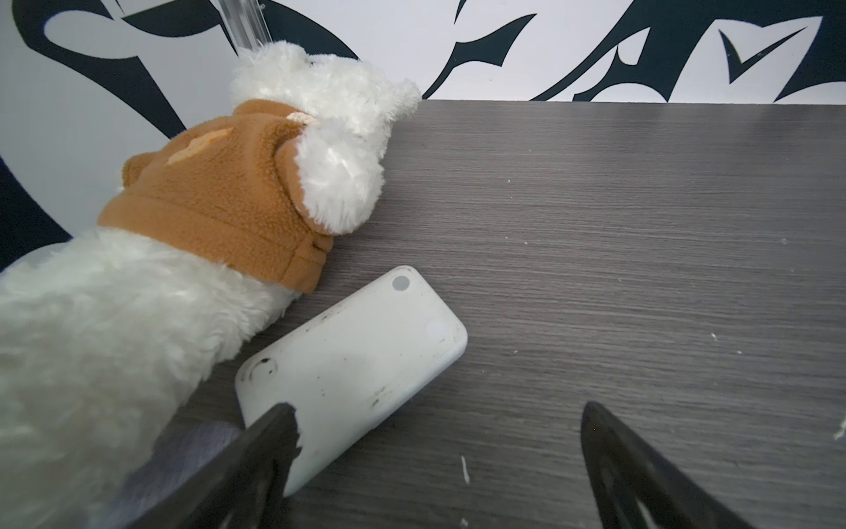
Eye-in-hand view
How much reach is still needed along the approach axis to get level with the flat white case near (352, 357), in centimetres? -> around 4.9cm
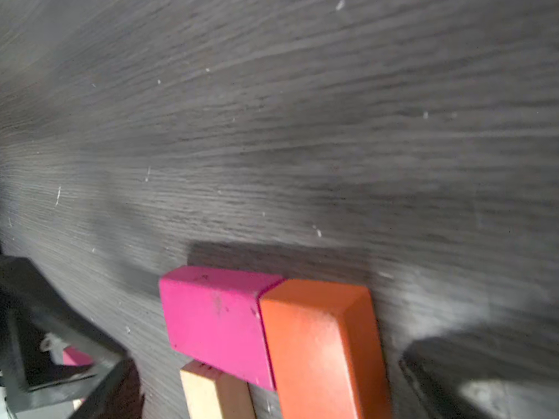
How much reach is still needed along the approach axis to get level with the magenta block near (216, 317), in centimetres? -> around 2.7cm
